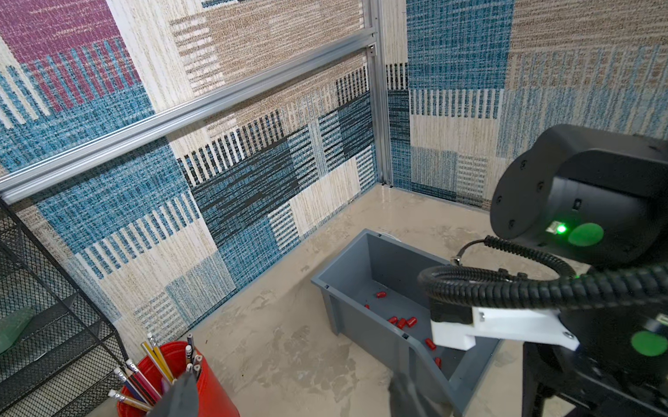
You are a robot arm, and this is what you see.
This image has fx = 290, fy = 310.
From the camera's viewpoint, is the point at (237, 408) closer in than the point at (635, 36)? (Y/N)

Y

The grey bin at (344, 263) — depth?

roughly 53.4cm

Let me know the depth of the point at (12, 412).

roughly 39.1cm

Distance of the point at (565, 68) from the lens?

roughly 58.0cm

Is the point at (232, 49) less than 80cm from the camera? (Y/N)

Y

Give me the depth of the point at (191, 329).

roughly 57.9cm

